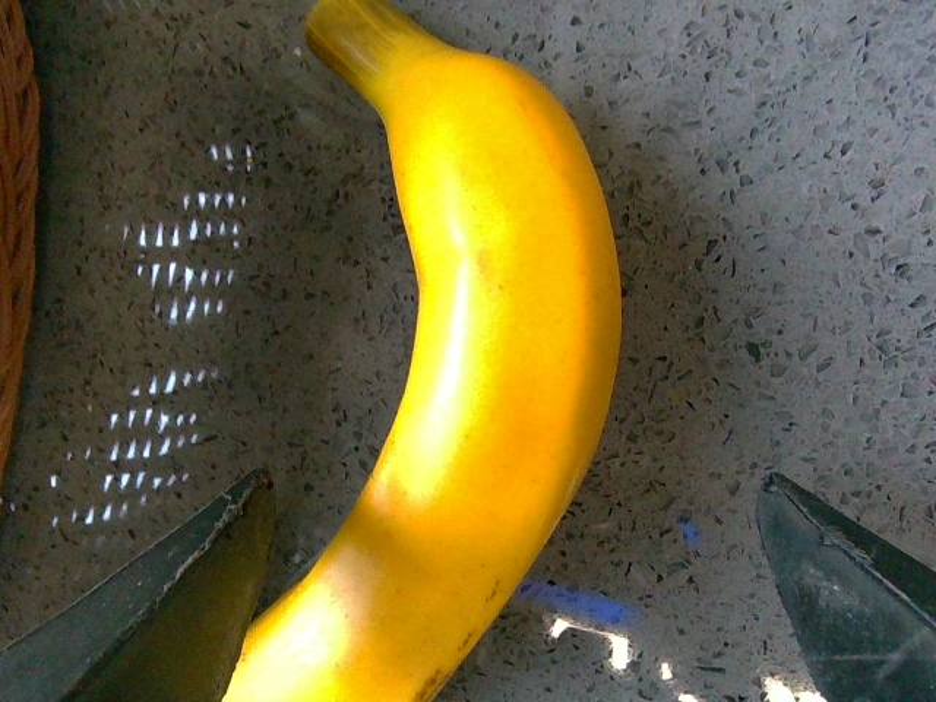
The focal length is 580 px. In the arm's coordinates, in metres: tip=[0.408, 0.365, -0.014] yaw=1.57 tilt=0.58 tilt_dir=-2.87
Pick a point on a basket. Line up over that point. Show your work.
Basket: pixel (10, 299)
Where the gripper would land: (513, 488)
Gap right in the picture ~ -0.117 m
Gap up in the picture ~ 0.035 m
Picture right, in the arm's axes = (cos(yaw), sin(yaw)) = (cos(1.57), sin(1.57)) = (0.001, 1.000)
Picture up, in the arm's axes = (-sin(yaw), cos(yaw)) = (-1.000, 0.001)
Move = gap right * picture right + gap up * picture up = -0.117 * (0.001, 1.000) + 0.035 * (-1.000, 0.001) = (-0.035, -0.117) m
Target = tip + move = (0.408, 0.365) + (-0.035, -0.117) = (0.373, 0.248) m
Distance to move = sqrt((-0.035)**2 + (-0.117)**2) = 0.122 m
Lined up before the move (within 0.02 m)? 0.122 >= 0.02, so no
